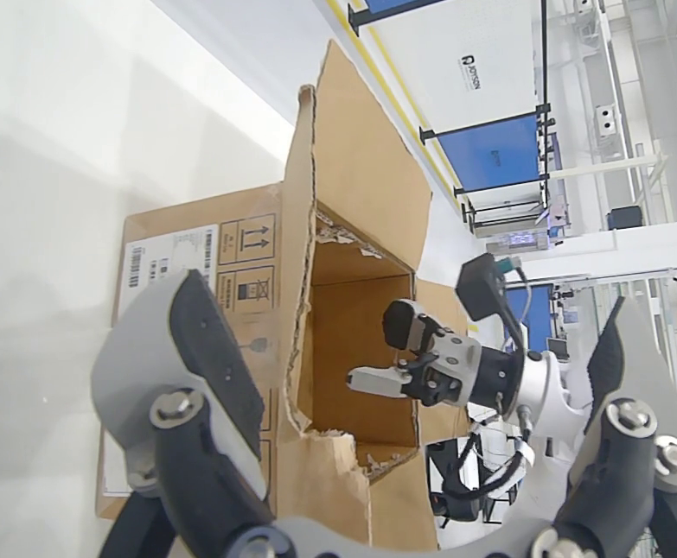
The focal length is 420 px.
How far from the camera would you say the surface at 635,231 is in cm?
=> 471.2 centimetres.
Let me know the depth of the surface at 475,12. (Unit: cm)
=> 231.2 centimetres.
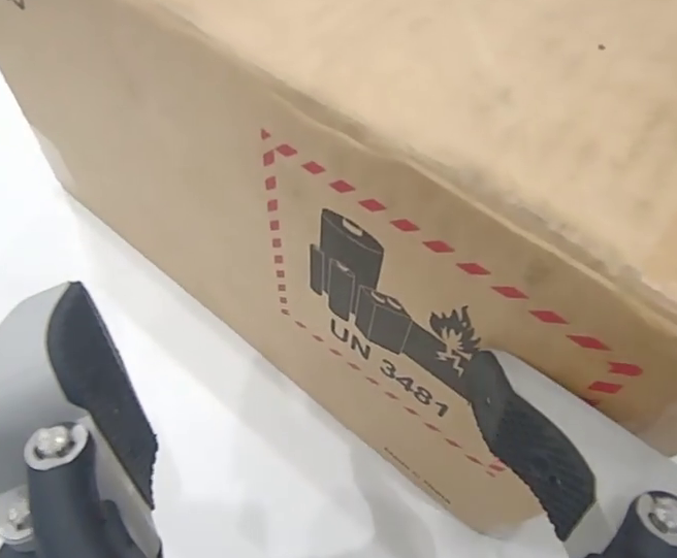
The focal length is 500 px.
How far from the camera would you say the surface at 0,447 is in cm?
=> 8.0 centimetres.
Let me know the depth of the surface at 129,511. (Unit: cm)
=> 7.9 centimetres.
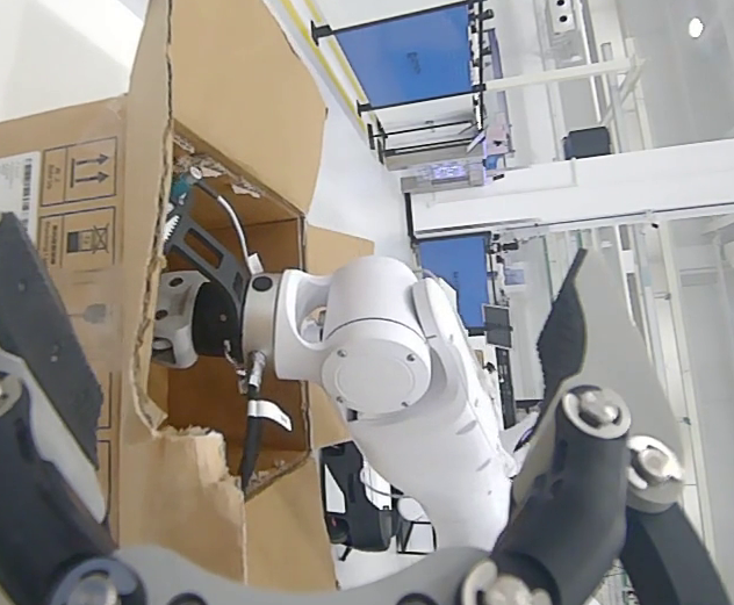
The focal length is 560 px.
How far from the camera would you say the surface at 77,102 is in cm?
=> 45.3 centimetres.
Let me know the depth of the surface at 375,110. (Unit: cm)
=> 489.3 centimetres.
